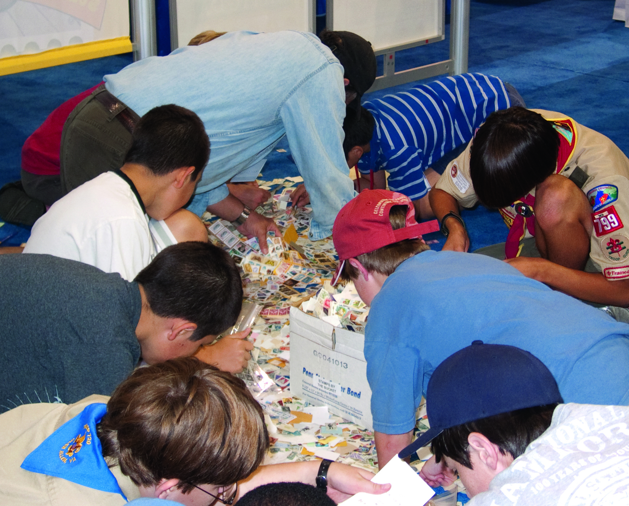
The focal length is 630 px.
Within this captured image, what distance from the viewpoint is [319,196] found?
2439 mm

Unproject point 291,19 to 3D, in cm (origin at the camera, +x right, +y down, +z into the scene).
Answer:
(-16, -166, 448)

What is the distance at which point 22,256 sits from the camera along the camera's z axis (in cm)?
152

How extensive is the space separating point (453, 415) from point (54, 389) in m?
0.95

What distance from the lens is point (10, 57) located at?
3371 millimetres

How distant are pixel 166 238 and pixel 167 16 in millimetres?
2371

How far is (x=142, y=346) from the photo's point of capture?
158 cm

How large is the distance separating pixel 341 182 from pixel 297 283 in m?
0.47

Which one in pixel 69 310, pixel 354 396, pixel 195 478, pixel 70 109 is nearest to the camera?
pixel 195 478

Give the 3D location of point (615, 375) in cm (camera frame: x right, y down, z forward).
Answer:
(57, 23, 118)

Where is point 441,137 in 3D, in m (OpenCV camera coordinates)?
(0.67, -0.61, 3.33)

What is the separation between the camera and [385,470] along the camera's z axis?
4.14 ft

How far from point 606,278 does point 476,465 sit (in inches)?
51.6

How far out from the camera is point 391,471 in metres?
1.25

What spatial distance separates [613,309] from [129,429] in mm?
1538

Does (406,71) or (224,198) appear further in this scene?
(406,71)

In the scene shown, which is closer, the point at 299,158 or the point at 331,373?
the point at 331,373

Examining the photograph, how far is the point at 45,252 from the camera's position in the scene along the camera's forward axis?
69.2 inches

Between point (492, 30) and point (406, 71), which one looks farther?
point (492, 30)

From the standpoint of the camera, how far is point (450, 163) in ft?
8.89

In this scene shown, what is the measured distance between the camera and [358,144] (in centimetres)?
290

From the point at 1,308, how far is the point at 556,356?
1.20 m

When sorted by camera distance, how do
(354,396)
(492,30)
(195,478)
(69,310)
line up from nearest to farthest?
(195,478), (69,310), (354,396), (492,30)
